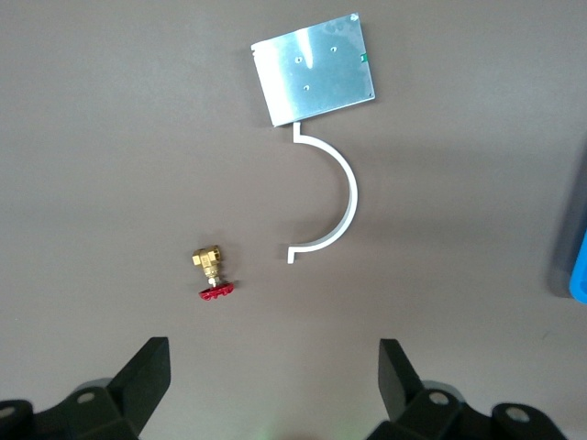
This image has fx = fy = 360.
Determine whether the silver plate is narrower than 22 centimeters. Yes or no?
Yes
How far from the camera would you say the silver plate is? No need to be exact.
42 centimeters
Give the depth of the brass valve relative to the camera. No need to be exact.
52 centimeters
